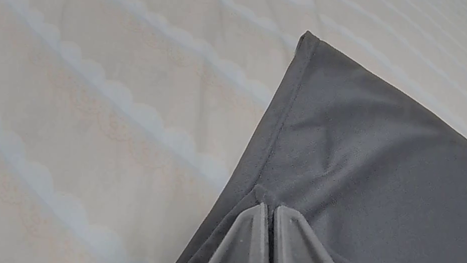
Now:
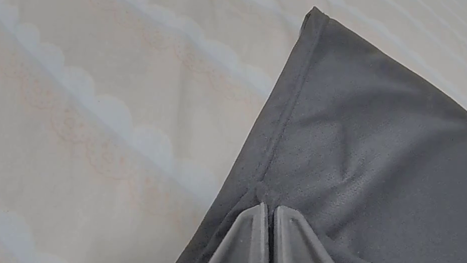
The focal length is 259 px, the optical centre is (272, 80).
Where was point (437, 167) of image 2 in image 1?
[409, 167]
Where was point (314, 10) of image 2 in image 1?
[307, 33]
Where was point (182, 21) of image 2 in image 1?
[198, 42]
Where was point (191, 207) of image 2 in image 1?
[209, 189]
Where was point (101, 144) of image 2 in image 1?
[140, 142]
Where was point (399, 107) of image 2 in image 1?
[377, 115]
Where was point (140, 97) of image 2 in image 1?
[168, 105]
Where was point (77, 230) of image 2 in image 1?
[122, 207]
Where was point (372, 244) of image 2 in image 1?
[347, 223]
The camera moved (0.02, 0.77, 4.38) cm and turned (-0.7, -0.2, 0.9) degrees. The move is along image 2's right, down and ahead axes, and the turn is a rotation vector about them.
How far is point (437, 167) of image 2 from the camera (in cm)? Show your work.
Match in image 1: (409, 167)
Lens distortion: too large to triangulate
Depth by eye ≈ 18.2 cm
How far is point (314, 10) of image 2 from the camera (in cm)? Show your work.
Match in image 1: (307, 33)
Lens distortion: small
With the camera's turn undone = (307, 33) rotated by (0.7, 0.2, -0.9) degrees = (307, 29)
Shift in y = 29 − 10 = 19 px
Pixels from centre = 29 − 80 = -51 px
Depth = (focal length × move down − pixels from centre × move ahead) ÷ shift = (259 × 0.77 − (-51) × 4.38) ÷ 19 = (199.43 − (-223.38)) ÷ 19 = 422.81 ÷ 19 = 22.3 cm
